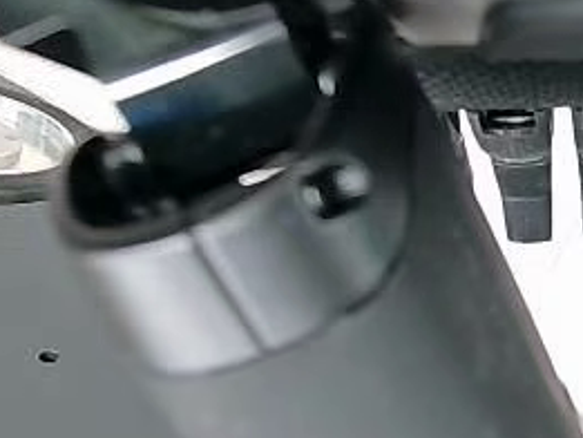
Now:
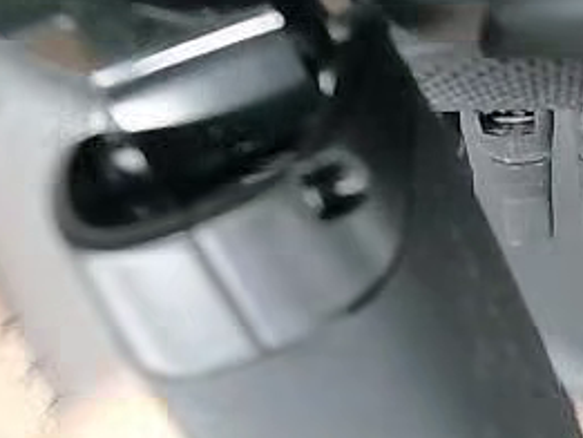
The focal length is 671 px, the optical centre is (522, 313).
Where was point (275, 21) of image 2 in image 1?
moved
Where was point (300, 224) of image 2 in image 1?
moved
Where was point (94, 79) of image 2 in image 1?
on the gripper
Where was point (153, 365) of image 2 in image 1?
on the gripper
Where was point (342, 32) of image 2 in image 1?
on the gripper
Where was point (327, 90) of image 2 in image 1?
on the gripper
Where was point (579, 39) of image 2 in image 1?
on the gripper
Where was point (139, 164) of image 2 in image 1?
on the gripper
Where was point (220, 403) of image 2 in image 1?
on the gripper
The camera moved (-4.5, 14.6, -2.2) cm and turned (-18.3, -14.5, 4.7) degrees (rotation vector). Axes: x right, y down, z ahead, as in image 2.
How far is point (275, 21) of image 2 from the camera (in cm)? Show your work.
Same point in image 1: it moved, so can't triangulate
Depth ~ 5.3 cm
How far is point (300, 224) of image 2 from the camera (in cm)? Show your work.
Same point in image 1: it moved, so can't triangulate
Depth ~ 5.4 cm
